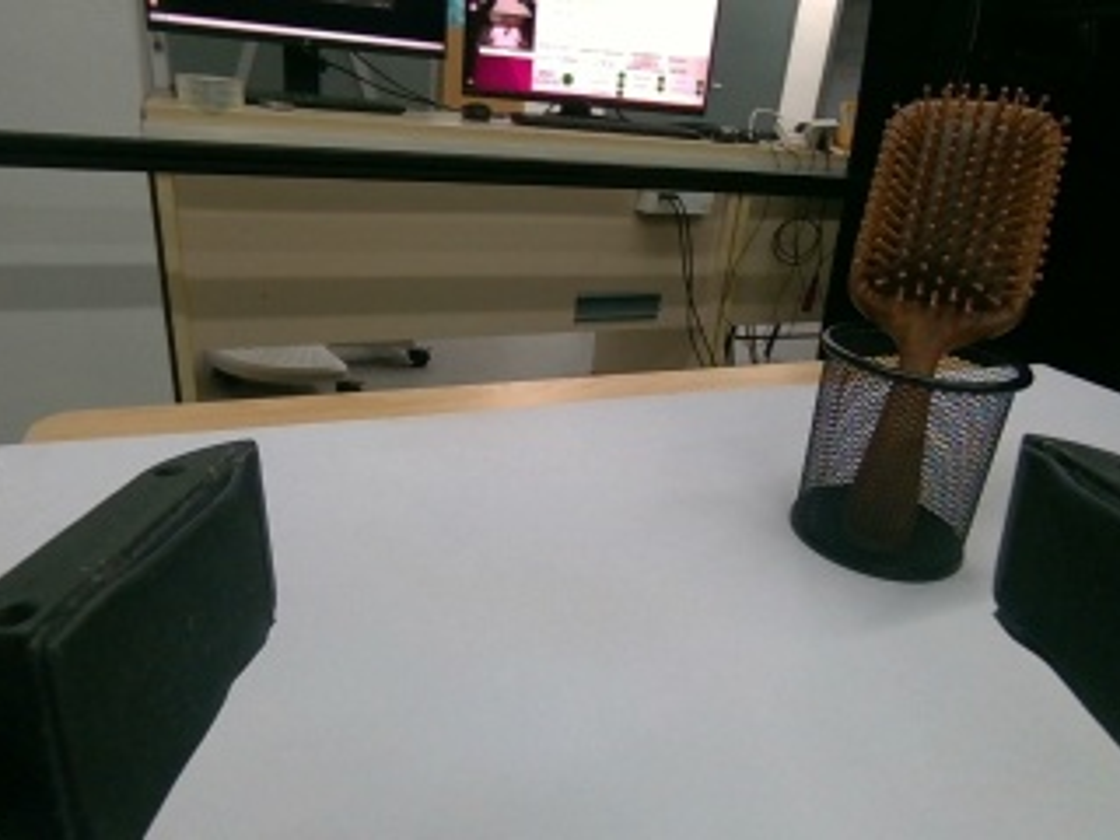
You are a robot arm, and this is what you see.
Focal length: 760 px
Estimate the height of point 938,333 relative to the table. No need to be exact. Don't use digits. Ten centimetres.
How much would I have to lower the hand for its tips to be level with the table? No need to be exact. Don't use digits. Fourteen centimetres.
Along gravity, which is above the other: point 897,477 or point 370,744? Point 897,477.
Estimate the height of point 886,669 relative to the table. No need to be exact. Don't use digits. Zero centimetres.
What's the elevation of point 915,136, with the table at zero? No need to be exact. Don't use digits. Nineteen centimetres.
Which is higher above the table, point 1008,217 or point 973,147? Point 973,147.
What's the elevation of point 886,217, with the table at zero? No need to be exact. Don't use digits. Fifteen centimetres.
